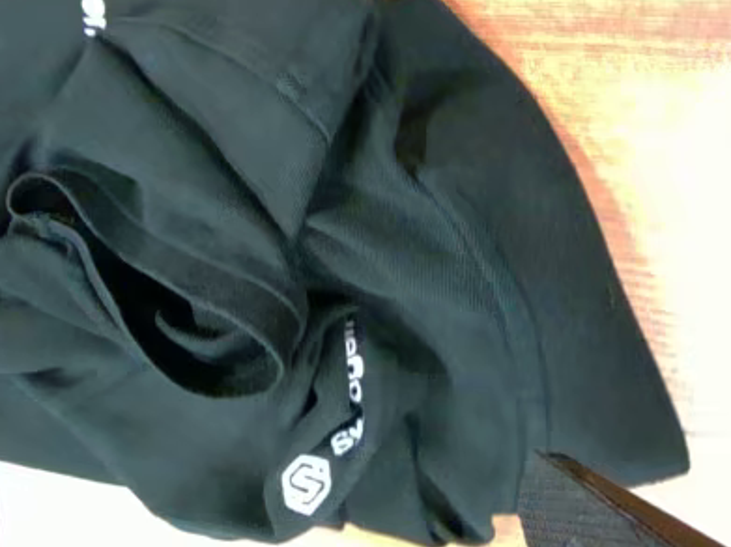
The camera sees the logo @ 307,482 at a depth of 191 mm.
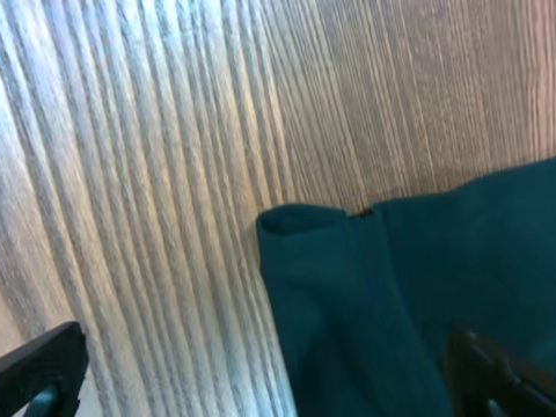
The camera sees the point at 319,357 at a depth of 179 mm.
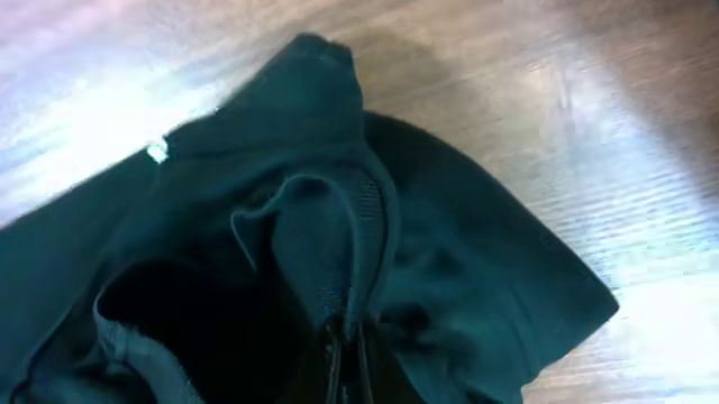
The camera sees the tiny white tag @ 157,152 at a depth of 213 mm.
